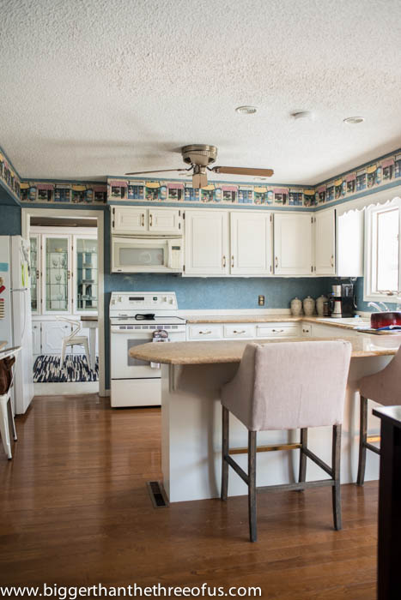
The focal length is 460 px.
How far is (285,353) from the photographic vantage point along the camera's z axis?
2.12 m

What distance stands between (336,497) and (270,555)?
45cm

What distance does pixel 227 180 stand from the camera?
514cm

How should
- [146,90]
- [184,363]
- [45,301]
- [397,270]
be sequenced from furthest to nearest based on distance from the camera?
[45,301] > [397,270] > [146,90] > [184,363]

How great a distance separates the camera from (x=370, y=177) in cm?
433

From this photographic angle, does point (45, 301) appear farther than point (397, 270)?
Yes

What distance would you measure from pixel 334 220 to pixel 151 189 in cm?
199

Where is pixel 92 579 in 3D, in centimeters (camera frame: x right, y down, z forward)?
(-45, 115, 191)

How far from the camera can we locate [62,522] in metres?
2.38

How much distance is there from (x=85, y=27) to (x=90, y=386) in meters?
4.35

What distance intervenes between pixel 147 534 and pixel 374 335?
2099 millimetres

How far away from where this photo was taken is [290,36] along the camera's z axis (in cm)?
220

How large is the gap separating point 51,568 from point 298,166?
395 cm

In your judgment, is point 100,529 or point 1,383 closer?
point 100,529

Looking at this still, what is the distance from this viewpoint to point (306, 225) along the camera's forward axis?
5344 mm

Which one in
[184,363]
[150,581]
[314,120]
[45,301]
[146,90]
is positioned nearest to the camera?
[150,581]

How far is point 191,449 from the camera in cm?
260

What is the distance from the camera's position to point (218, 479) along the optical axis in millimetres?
2654

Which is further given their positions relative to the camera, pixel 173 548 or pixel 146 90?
pixel 146 90

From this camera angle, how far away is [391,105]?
3020 millimetres

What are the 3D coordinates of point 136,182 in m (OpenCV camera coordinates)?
(-0.69, -1.27, 5.00)

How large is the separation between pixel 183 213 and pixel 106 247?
0.96 meters

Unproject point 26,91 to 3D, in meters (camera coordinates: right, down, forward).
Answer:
(-1.06, -1.27, 2.81)
